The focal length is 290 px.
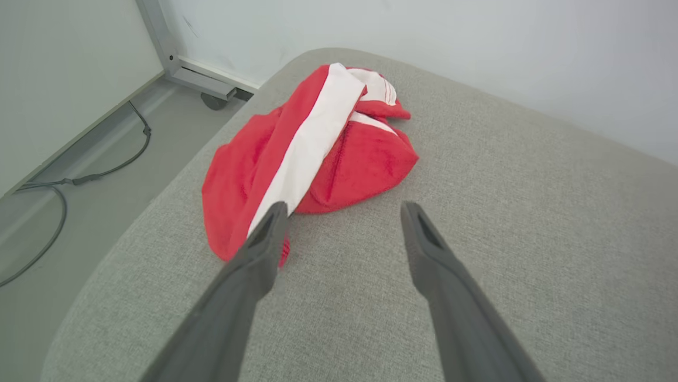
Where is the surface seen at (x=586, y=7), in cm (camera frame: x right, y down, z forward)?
(34.2, -25.3, 36.3)

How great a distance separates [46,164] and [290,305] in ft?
2.244

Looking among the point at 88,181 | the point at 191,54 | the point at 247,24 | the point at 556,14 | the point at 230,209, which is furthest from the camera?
the point at 191,54

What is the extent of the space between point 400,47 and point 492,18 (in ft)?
0.494

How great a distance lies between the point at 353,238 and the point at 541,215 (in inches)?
6.76

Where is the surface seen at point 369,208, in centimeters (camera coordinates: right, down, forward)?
(2.6, 1.5, 24.0)

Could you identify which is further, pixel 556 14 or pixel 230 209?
pixel 556 14

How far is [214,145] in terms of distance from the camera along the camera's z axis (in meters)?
0.275

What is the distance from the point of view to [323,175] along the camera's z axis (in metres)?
0.227

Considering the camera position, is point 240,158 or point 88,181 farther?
point 88,181

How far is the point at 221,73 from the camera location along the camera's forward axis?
0.719 m

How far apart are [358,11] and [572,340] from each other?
0.527 metres

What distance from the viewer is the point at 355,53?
1.312 ft

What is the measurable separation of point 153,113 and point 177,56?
0.585ft

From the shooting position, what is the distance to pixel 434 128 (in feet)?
0.986

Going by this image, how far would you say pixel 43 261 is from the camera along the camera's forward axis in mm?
551

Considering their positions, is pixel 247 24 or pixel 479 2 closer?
pixel 479 2

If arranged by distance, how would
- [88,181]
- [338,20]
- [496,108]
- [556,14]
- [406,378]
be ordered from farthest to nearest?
[88,181] → [338,20] → [556,14] → [496,108] → [406,378]

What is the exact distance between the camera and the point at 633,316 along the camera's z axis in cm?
20.9

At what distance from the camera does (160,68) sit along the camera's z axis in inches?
27.52

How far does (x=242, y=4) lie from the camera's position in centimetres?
55.4

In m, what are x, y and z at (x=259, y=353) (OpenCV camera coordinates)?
(-0.052, 0.105, 0.186)

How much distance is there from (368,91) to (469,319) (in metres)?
0.254
